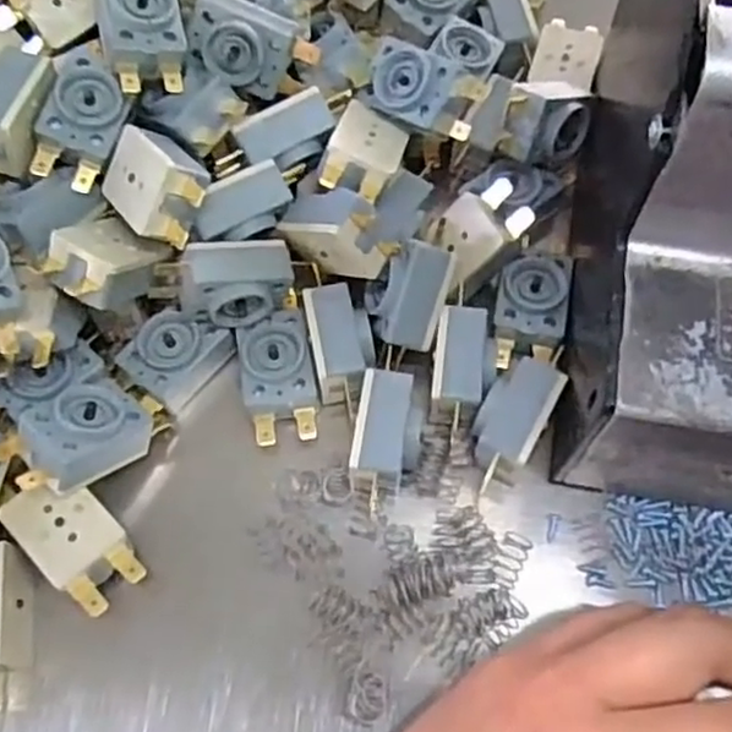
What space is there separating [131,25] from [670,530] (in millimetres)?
254

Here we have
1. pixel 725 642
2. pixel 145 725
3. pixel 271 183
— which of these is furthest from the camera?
pixel 271 183

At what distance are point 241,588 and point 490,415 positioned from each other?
104 mm

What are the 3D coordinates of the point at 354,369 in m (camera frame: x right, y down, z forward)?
(-0.004, 0.001, 0.281)

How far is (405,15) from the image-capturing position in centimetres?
33.6

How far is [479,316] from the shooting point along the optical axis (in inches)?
11.31

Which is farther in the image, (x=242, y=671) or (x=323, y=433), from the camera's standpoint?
(x=323, y=433)

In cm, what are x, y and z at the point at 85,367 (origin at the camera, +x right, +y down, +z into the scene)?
(-10.3, 0.1, 29.4)

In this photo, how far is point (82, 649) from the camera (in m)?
0.272

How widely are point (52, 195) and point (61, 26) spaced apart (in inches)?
2.60

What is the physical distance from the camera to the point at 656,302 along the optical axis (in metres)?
0.229

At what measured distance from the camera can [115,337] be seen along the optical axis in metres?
0.299

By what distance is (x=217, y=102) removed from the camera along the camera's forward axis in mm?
287

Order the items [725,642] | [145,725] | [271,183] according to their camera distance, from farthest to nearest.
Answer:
[271,183]
[145,725]
[725,642]

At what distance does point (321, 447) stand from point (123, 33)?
16.1cm

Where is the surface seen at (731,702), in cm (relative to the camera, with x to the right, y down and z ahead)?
(9.1, 8.3, 20.4)

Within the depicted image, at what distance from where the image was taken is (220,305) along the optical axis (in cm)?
28.4

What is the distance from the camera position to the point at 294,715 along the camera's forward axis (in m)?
0.259

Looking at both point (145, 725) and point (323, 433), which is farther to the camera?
point (323, 433)

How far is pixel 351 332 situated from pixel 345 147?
0.219ft

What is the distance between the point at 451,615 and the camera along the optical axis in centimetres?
26.8

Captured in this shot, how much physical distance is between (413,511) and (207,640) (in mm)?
82
